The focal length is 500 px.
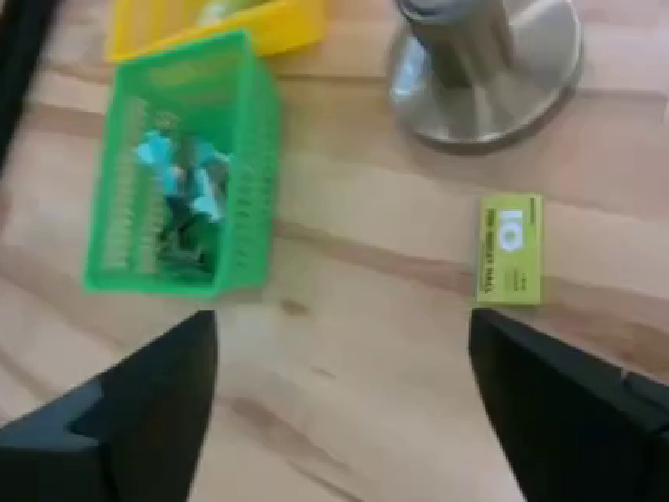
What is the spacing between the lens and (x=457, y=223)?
0.871 feet

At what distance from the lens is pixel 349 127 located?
307 millimetres

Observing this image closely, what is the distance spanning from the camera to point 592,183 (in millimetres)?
240

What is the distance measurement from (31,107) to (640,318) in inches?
20.66

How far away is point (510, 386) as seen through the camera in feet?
0.298

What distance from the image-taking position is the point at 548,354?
8.3 centimetres

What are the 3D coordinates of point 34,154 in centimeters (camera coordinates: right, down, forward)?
(-28.3, -9.1, 45.9)

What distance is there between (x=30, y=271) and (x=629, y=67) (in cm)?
46.1

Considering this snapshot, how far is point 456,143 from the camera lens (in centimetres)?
25.9

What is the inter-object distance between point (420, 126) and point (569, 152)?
73 millimetres

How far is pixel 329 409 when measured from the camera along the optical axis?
0.280 metres

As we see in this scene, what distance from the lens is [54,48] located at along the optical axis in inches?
18.65

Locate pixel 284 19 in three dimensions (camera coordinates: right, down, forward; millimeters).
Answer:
(-30, -137, 297)

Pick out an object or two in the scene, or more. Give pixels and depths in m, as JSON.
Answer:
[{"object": "yellow box", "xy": [508, 250], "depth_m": 0.237}]

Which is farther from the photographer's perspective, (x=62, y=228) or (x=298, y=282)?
(x=62, y=228)

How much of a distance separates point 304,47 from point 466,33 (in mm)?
148

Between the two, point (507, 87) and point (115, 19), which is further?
point (115, 19)

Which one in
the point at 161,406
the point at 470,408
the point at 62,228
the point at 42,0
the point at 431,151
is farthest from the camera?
the point at 42,0
